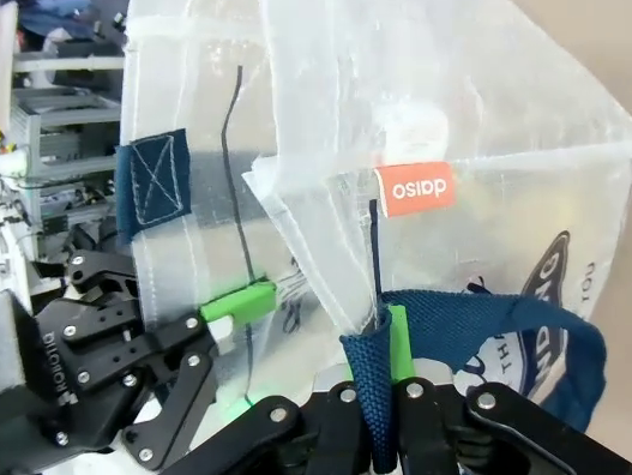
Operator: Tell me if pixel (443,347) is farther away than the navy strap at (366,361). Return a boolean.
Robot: true
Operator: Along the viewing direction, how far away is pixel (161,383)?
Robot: The camera sees pixel (161,383) at a depth of 7.4 in.
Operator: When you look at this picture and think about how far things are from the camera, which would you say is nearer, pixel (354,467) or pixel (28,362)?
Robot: In the comparison between pixel (354,467) and pixel (28,362), the closer to the camera is pixel (354,467).
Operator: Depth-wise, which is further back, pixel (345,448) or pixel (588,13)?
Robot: Of the two, pixel (345,448) and pixel (588,13), the farther is pixel (588,13).
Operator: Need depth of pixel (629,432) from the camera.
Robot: The photo places pixel (629,432) at a depth of 11.5 in.
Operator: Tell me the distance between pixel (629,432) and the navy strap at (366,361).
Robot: A string stretched from pixel (629,432) to the navy strap at (366,361) would measure 13.8 in.
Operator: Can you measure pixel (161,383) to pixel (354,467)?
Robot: Taking depth into account, pixel (161,383) and pixel (354,467) are 5.3 in apart.
